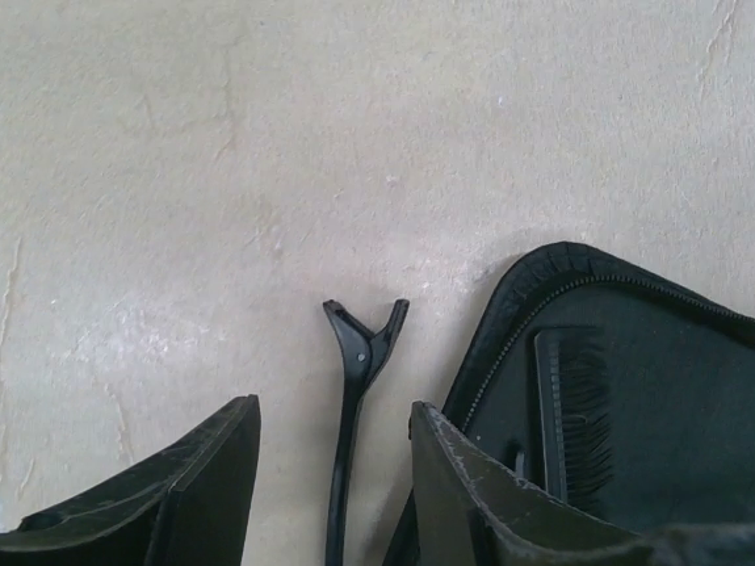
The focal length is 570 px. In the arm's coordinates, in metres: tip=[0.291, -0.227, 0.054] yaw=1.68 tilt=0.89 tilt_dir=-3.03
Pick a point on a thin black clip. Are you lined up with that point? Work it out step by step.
Thin black clip: pixel (364, 347)
Going straight down, the gripper lands at: (337, 399)
Error right in the picture: about 0.008 m
Error up in the picture: about 0.017 m
Picture right, in the arm's axes = (cos(yaw), sin(yaw)) = (cos(1.68), sin(1.68)) = (-0.109, 0.994)
Picture up, in the arm's axes = (-sin(yaw), cos(yaw)) = (-0.994, -0.109)
Move = error right * picture right + error up * picture up = 0.008 * (-0.109, 0.994) + 0.017 * (-0.994, -0.109) = (-0.018, 0.006) m
Target = tip + move = (0.291, -0.227) + (-0.018, 0.006) = (0.273, -0.221) m
Length of the move = sqrt((-0.018)^2 + 0.006^2) = 0.019 m
Lined up (within 0.02 m)? 0.019 < 0.02, so yes
